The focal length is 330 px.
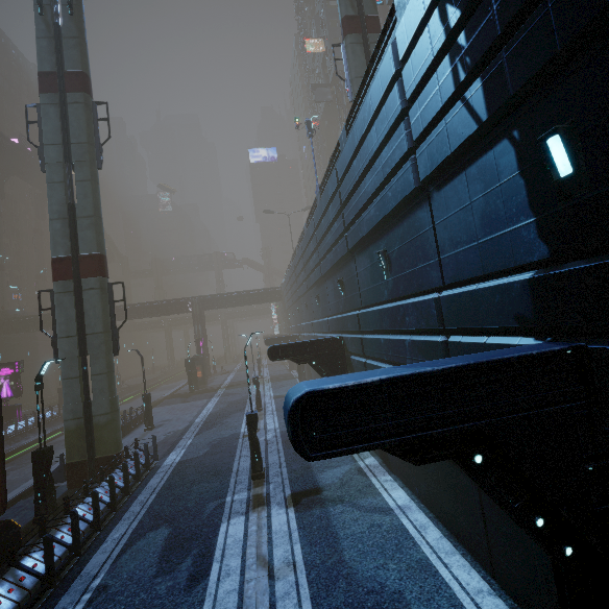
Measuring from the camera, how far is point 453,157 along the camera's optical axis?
604 centimetres

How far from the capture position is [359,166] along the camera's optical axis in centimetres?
1076

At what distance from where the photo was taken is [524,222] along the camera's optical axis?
15.9 feet

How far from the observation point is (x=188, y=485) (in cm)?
1348

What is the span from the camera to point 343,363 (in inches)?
620

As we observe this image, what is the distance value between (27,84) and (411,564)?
11284 cm

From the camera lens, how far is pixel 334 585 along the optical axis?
288 inches

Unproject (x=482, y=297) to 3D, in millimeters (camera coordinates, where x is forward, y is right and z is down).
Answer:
(5663, 3051, -121)

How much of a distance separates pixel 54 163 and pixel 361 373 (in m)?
18.5

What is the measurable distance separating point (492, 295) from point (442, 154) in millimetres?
2853

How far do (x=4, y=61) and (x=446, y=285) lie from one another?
10808cm

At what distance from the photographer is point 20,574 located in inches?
329

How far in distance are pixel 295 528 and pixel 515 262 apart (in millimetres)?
9008

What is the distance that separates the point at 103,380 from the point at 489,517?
15208 millimetres

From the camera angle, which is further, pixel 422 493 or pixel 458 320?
pixel 422 493

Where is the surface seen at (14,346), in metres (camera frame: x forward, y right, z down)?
(49.05, -41.96, 6.06)

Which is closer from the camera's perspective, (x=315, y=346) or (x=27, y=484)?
(x=315, y=346)

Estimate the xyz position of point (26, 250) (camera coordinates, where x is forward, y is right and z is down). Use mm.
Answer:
(71448, -58842, -11472)

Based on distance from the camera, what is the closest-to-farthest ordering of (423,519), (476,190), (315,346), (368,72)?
(476,190)
(423,519)
(368,72)
(315,346)

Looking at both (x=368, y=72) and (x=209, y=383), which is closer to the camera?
(x=368, y=72)

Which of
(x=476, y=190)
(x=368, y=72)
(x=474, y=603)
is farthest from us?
(x=368, y=72)

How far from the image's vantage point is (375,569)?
7.58m

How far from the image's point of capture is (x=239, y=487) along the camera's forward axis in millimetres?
12650
